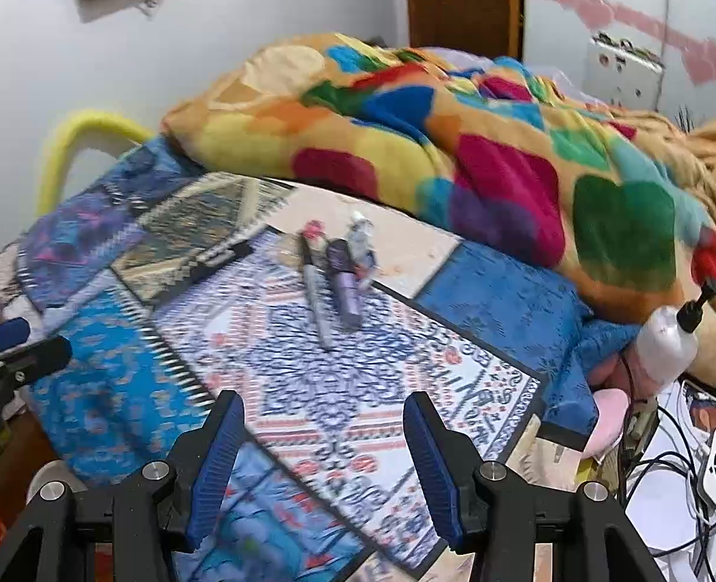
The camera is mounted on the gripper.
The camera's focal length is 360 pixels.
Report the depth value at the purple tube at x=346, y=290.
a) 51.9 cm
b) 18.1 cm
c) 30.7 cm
c
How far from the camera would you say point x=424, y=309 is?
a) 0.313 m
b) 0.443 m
a
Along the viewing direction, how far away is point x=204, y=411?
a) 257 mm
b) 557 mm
a
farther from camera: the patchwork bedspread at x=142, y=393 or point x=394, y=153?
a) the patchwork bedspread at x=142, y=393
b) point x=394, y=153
b
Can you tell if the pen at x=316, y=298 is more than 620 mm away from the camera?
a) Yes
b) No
b
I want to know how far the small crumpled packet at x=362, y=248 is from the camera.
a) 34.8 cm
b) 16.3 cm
a
